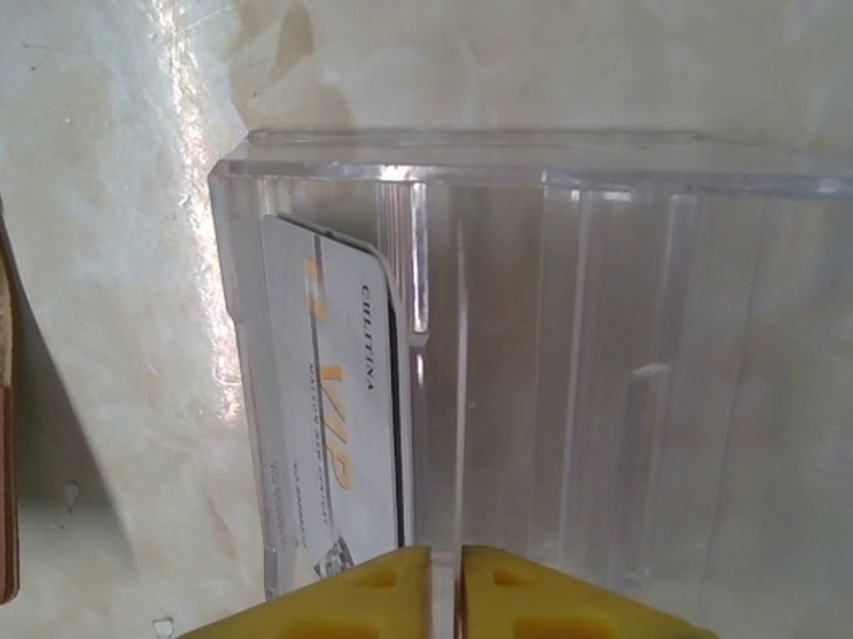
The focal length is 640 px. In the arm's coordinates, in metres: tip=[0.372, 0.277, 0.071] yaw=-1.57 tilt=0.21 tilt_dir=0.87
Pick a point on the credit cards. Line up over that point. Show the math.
Credit cards: at (324, 414)
Where the gripper would land: (485, 410)
Error right in the image ≈ -0.029 m
Error up in the image ≈ 0.010 m
Image right, in the arm's axes = (cos(yaw), sin(yaw)) = (cos(-1.57), sin(-1.57)) = (0.001, -1.000)
Image up, in the arm's axes = (-sin(yaw), cos(yaw)) = (1.000, 0.001)
Move = error right × image right + error up × image up = -0.029 × (0.001, -1.000) + 0.010 × (1.000, 0.001) = (0.010, 0.029) m
Goal = tip + move = (0.372, 0.277) + (0.010, 0.029) = (0.382, 0.306) m
Length of the move = √(0.010² + 0.029²) = 0.031 m
Lined up to begin with (within 0.02 m)? 0.031 ≥ 0.02, so no
